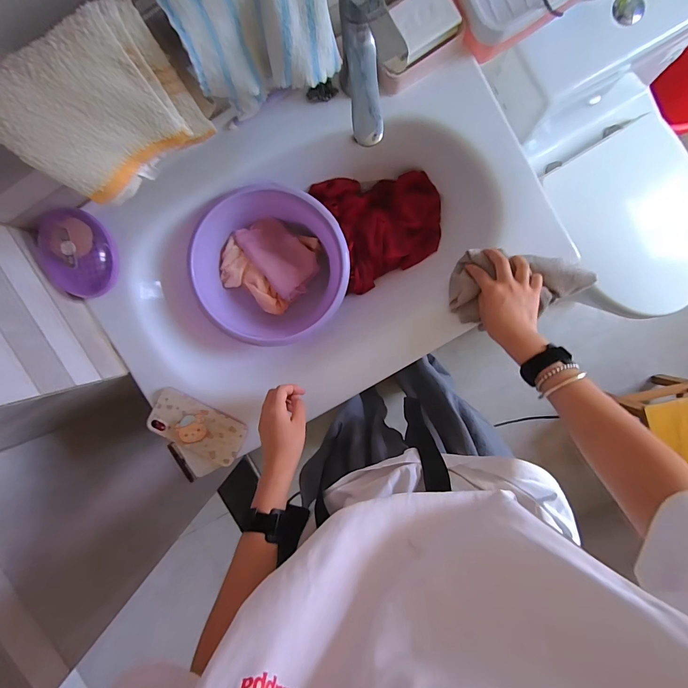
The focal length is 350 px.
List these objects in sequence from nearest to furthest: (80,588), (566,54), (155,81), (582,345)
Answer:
(155,81) < (80,588) < (566,54) < (582,345)

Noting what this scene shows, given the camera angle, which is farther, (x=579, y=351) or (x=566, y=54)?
(x=579, y=351)

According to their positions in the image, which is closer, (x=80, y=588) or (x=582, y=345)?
(x=80, y=588)

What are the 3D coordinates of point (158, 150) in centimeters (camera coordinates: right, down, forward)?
(-20.7, -21.5, 39.2)

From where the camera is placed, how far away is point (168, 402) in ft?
1.843

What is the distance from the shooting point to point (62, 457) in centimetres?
71.3

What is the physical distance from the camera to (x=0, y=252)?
1.541ft

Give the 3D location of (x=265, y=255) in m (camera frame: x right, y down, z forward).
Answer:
(-0.137, -0.155, 0.617)

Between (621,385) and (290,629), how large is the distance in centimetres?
157.1

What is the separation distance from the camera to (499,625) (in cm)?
20.3

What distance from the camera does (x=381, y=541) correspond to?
0.991 feet

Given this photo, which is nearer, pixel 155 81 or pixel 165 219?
pixel 155 81

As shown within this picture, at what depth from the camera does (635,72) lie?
2.724ft

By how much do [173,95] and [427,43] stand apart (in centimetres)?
35.4

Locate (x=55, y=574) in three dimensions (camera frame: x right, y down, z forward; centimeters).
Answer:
(-51.0, 40.6, 62.2)

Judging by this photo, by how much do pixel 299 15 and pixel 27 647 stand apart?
2.920ft

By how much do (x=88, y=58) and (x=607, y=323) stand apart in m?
1.543

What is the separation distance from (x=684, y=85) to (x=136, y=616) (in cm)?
245.3

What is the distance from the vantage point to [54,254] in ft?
1.731

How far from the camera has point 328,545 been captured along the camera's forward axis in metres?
0.280

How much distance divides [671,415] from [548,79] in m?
0.974

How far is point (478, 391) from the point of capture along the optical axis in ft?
4.368

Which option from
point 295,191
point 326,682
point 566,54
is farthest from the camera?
point 566,54
